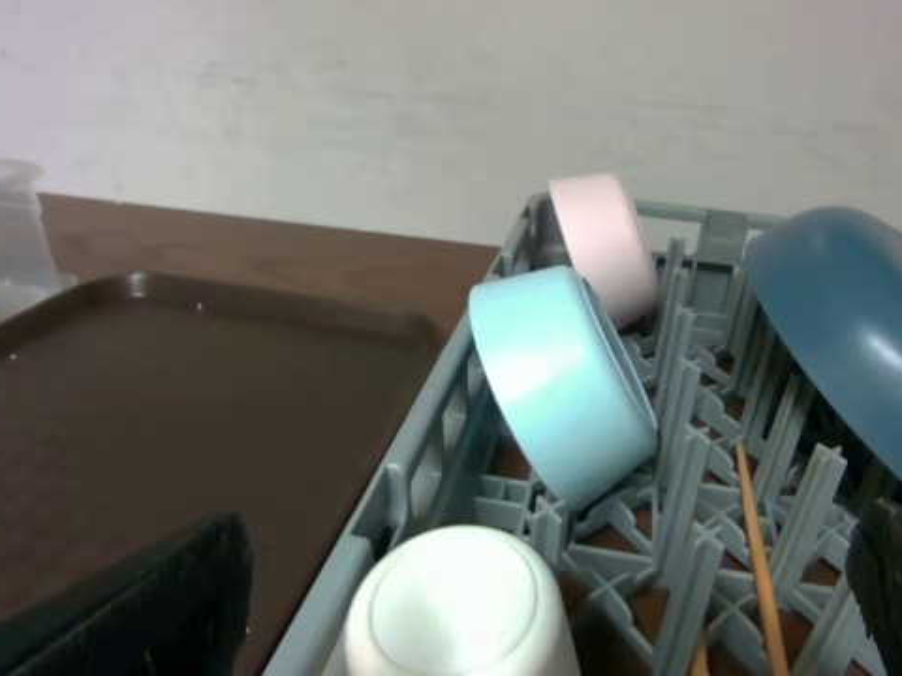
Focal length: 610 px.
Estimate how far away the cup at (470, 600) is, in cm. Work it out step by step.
Real span ≈ 5.5 cm
Opposite edges: (352, 600), (560, 600)
Apparent span = 560 - 352 = 208 px
Depth = focal length * real span / apparent span = 610 * 5.5 / 208 = 16.1 cm
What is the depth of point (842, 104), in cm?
52.5
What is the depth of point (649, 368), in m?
0.42
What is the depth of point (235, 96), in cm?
59.7
